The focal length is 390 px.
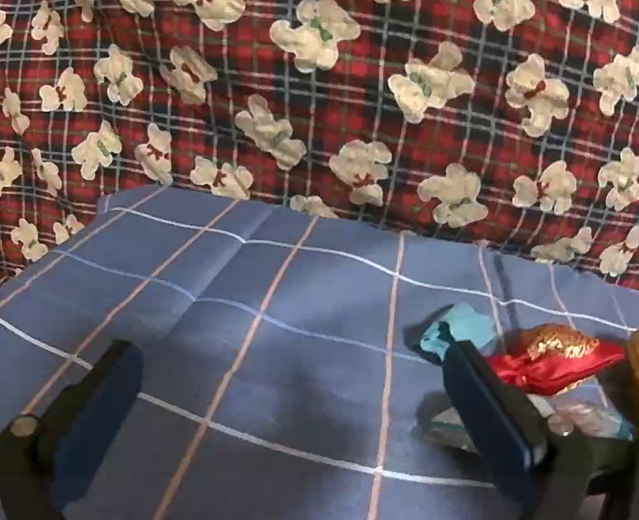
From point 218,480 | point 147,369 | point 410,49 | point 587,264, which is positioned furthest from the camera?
point 587,264

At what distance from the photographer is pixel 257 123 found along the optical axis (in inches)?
14.13

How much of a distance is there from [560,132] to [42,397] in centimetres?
45.3

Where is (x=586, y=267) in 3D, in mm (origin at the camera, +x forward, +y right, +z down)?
(388, 328, 14)

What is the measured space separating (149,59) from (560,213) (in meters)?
0.470

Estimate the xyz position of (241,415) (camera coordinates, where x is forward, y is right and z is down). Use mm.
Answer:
(188, -40, 82)

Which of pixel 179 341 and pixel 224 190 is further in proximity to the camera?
pixel 224 190

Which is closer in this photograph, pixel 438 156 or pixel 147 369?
pixel 147 369

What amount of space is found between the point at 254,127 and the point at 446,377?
0.319 metres

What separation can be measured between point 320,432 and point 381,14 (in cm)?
31.2

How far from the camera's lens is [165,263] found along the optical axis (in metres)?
0.287

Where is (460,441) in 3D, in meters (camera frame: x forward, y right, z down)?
(0.175, 0.074, 0.095)

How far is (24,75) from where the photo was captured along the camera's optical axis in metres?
0.359

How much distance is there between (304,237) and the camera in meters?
0.356

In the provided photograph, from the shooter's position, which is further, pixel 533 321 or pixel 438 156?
pixel 438 156

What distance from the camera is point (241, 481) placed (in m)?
0.155

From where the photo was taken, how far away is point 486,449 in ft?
0.273

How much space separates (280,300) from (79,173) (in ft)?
1.178

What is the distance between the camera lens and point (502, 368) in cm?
20.9

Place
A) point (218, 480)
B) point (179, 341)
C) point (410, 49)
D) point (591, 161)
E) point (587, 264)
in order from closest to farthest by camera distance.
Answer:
point (218, 480) → point (179, 341) → point (410, 49) → point (591, 161) → point (587, 264)

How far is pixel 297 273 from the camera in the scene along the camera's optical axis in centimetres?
30.4

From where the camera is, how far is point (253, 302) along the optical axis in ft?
0.873

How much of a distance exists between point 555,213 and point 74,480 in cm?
43.4
